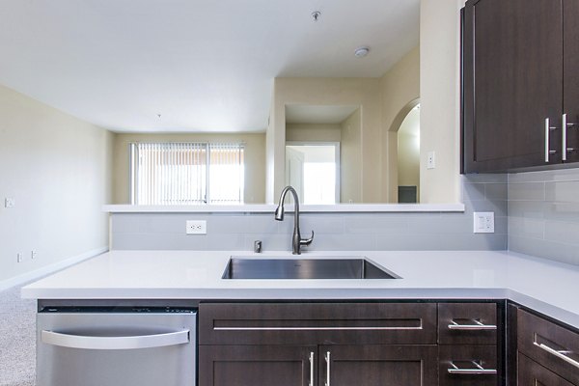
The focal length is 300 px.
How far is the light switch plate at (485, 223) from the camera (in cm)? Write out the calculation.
Opposite edges: (483, 211), (483, 233)
Actual span ≈ 11.5 cm
Apparent span = 233 − 211 = 22 px
Distance from the camera = focal length × actual span / apparent span = 300 × 11.5 / 22 = 156.8 cm
